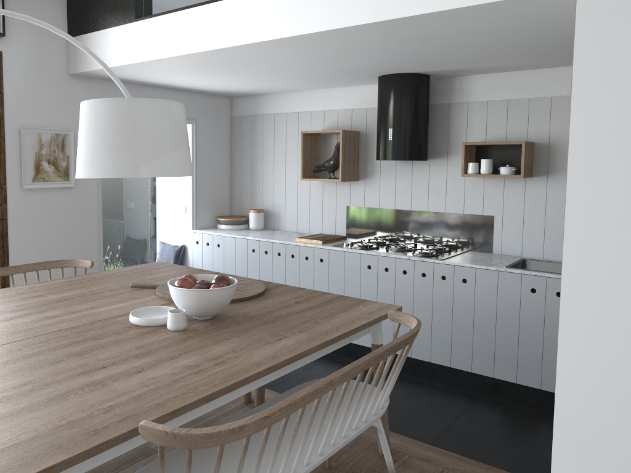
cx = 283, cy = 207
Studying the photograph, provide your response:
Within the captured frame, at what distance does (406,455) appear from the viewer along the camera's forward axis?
272cm

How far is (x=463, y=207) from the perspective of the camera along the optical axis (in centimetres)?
441

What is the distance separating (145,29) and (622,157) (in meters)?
3.67

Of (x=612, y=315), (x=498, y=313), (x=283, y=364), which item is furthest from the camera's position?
(x=498, y=313)

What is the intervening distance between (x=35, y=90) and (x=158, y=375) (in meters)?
3.20

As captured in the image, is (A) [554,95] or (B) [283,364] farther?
(A) [554,95]

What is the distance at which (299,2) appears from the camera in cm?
297

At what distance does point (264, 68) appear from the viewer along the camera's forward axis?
4.08m

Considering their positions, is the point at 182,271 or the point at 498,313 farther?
the point at 498,313

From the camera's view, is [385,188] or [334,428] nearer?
[334,428]

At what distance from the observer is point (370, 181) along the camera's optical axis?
4913mm

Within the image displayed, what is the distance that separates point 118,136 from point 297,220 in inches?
141

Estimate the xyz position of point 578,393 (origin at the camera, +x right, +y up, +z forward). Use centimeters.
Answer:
(33, -21, 62)

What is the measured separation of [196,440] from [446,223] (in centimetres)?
356

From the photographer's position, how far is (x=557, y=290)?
137 inches

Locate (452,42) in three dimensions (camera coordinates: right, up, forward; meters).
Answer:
(0.97, 0.95, 3.13)

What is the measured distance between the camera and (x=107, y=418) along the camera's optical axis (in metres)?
1.50

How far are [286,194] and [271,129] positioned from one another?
2.26 feet

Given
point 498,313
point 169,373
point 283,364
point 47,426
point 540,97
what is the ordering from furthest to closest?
point 540,97 > point 498,313 > point 283,364 > point 169,373 > point 47,426

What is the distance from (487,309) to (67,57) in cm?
376

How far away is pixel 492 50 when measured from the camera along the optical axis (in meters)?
3.36

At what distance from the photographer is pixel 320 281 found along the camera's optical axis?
4622 mm

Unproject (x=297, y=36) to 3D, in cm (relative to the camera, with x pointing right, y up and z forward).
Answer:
(7, 95, 301)
